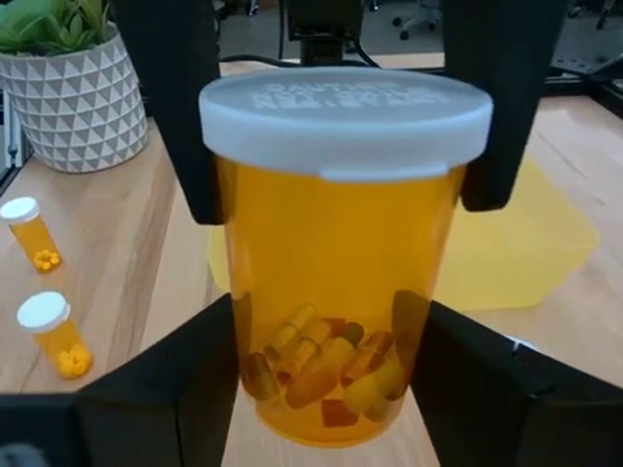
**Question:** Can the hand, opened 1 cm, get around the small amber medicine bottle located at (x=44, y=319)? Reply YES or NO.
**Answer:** NO

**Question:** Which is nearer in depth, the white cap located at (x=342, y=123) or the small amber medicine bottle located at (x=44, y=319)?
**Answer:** white cap

